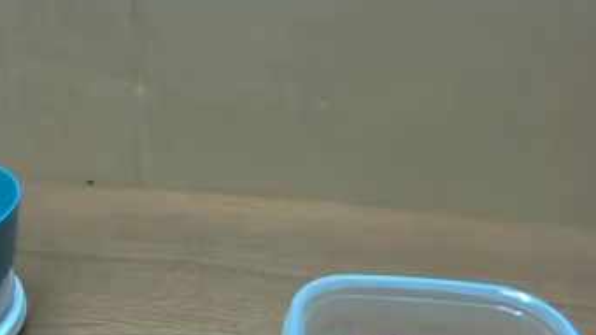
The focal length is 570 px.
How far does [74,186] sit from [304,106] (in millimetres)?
268

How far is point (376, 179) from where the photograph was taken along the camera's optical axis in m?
0.62

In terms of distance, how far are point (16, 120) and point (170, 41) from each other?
0.649 ft

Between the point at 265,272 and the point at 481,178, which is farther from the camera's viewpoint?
the point at 481,178

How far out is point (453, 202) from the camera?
0.63 m

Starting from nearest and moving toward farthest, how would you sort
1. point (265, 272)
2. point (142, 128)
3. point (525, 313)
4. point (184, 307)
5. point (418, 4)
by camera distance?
point (525, 313), point (184, 307), point (265, 272), point (418, 4), point (142, 128)

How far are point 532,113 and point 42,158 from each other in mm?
524

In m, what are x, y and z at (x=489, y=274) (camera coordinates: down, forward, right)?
(0.095, 0.509, 0.169)

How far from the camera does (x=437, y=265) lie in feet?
1.70

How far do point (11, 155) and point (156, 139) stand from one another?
0.17 meters

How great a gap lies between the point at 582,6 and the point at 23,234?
0.56m

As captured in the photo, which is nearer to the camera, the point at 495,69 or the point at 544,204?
the point at 495,69

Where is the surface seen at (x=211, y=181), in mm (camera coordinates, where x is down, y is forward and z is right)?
(16, 629, -97)

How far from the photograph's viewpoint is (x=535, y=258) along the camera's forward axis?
1.789 ft

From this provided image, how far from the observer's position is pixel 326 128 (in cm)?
60.4

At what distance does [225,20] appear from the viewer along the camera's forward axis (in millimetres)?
569

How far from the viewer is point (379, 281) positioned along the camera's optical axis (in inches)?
13.64

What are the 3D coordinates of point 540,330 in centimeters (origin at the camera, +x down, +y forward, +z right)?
(9.3, 32.7, 13.8)

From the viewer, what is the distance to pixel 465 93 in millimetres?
588

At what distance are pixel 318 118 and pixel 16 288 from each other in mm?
336

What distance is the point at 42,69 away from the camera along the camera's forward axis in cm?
59.0

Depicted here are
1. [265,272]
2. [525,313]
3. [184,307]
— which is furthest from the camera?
[265,272]

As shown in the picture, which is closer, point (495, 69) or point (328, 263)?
point (328, 263)
